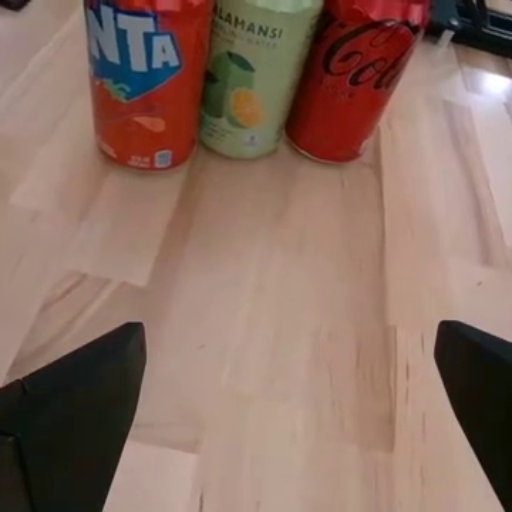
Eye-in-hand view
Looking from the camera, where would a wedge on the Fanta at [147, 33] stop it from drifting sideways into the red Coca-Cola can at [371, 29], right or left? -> right
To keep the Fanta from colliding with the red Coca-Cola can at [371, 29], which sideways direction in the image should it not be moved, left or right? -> right
